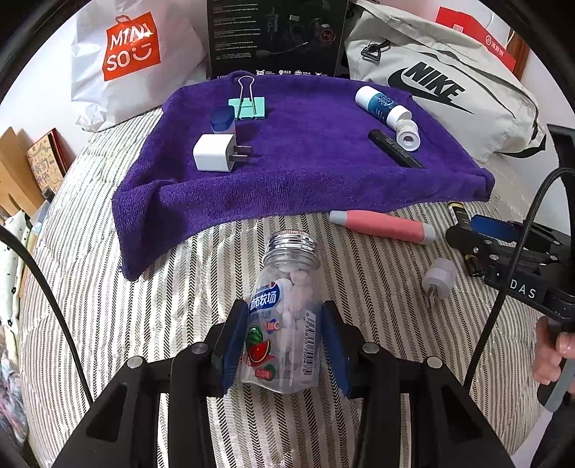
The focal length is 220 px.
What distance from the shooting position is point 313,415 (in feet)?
0.310

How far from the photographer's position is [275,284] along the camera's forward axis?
3.97 inches

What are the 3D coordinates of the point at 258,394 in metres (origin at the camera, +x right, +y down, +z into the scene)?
(-0.014, 0.078, 0.100)

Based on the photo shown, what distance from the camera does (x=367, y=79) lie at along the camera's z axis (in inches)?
10.59

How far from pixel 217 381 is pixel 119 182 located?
0.216 meters

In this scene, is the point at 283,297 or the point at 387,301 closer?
the point at 283,297

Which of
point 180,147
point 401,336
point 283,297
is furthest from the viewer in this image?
point 180,147

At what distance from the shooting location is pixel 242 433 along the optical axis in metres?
0.088

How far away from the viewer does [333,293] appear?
0.433 ft

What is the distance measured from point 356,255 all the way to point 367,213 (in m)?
0.031

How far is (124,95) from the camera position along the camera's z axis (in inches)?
7.50

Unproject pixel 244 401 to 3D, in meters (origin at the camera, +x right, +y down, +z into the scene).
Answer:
(-0.022, 0.082, 0.098)

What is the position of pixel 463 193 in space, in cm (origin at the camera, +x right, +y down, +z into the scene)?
(18.1, -5.7, 16.4)

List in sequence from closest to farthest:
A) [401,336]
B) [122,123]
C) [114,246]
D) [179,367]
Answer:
[179,367] → [401,336] → [114,246] → [122,123]

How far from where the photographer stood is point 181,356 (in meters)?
0.069

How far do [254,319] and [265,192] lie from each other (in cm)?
7.6

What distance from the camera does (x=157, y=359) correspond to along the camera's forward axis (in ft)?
0.344

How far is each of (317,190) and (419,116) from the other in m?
0.237

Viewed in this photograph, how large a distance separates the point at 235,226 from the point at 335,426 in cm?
14.3

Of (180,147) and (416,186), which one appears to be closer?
(416,186)

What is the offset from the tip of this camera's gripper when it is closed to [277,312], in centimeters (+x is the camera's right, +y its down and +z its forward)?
(-0.3, -0.8, -3.8)

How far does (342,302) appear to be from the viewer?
12.9 cm

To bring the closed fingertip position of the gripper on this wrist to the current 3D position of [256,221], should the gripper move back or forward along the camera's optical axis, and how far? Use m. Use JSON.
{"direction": "forward", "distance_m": 0.023}

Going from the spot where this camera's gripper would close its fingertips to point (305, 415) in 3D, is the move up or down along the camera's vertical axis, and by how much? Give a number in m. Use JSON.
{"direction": "down", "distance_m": 0.055}

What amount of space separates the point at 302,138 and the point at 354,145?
0.054m

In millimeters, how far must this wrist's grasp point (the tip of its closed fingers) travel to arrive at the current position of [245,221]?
65
